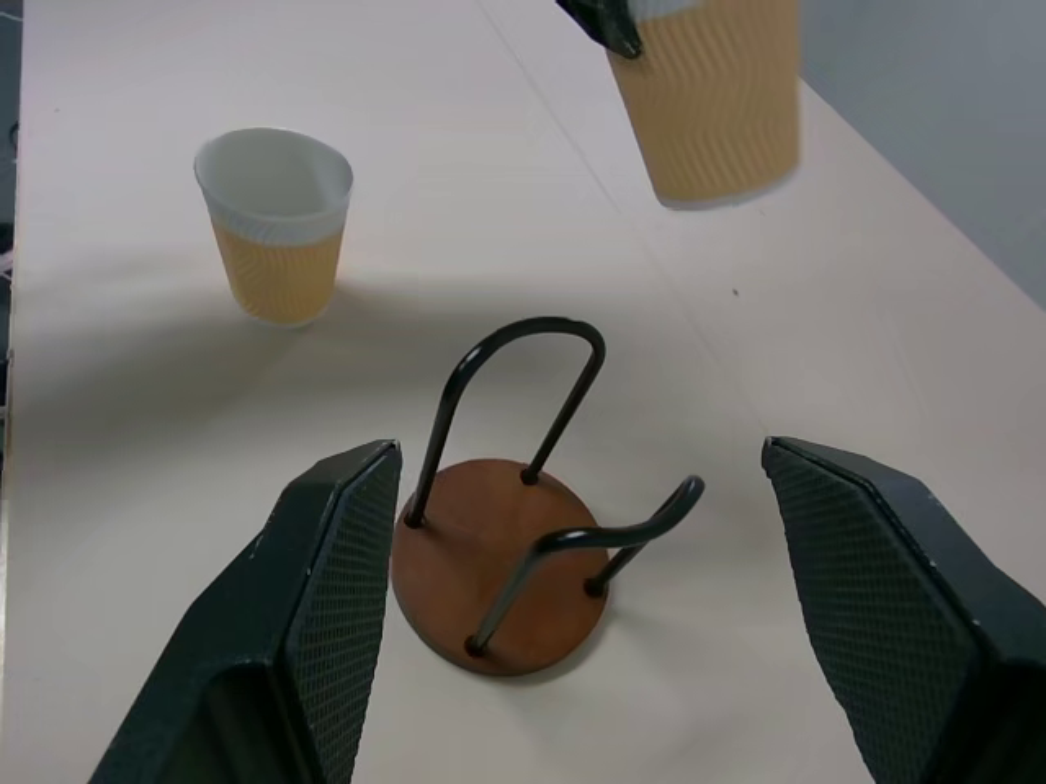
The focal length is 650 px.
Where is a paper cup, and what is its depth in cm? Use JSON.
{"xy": [278, 187], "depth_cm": 34.0}
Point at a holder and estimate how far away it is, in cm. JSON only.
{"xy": [502, 608], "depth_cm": 22.8}
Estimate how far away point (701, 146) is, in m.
0.222
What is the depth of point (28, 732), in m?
0.225
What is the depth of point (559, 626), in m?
0.286
